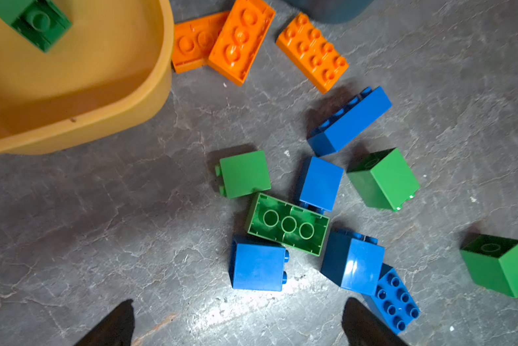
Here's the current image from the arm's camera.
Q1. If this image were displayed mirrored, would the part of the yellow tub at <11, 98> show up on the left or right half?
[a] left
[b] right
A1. [b]

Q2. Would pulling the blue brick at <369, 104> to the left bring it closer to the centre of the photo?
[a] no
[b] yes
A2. [b]

